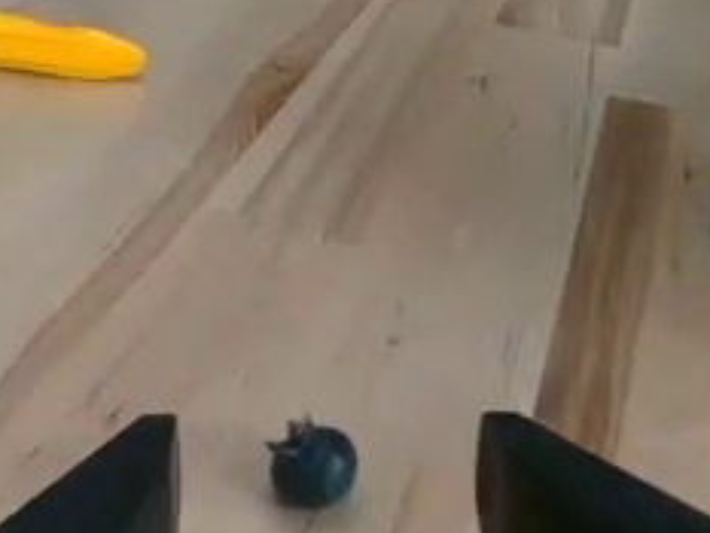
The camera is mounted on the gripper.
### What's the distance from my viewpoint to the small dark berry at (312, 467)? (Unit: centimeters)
Approx. 16.7 centimeters.

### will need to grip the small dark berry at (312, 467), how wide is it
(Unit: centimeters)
Approx. 1.4 centimeters.

